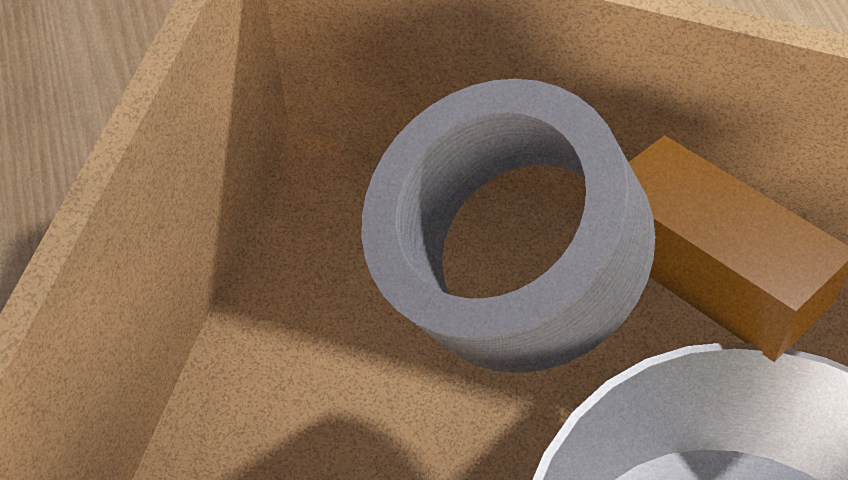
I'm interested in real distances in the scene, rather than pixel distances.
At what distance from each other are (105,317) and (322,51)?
0.184 metres

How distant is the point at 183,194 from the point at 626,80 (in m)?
0.209

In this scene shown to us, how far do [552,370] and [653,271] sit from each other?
122mm

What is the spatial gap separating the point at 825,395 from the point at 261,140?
0.309 metres

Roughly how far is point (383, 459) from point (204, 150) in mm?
173

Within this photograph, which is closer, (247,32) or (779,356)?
(779,356)

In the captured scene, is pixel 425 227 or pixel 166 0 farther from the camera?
pixel 166 0

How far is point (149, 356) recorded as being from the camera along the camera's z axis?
19.90 inches

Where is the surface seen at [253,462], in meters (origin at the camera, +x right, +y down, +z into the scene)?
(-0.083, 0.109, 0.532)

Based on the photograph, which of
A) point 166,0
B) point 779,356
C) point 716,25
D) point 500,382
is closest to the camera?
point 779,356

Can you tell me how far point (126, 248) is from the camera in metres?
0.447

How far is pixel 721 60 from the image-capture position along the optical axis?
0.468m

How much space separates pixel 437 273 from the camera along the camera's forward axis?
452 millimetres

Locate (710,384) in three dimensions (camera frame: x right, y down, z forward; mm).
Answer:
(113, 57, 427)

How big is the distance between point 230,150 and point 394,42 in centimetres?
9.7

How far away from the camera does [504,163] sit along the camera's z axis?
0.460 meters

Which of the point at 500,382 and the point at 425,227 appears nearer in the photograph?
the point at 425,227

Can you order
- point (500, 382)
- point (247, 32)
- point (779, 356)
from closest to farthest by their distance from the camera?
point (779, 356)
point (247, 32)
point (500, 382)

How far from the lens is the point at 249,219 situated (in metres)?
0.597

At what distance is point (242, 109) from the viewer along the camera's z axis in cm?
53.8

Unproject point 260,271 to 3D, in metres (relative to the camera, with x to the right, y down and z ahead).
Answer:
(-0.088, 0.017, 0.584)

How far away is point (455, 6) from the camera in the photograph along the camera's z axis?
0.492 metres

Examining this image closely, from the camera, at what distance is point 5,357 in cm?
37.8
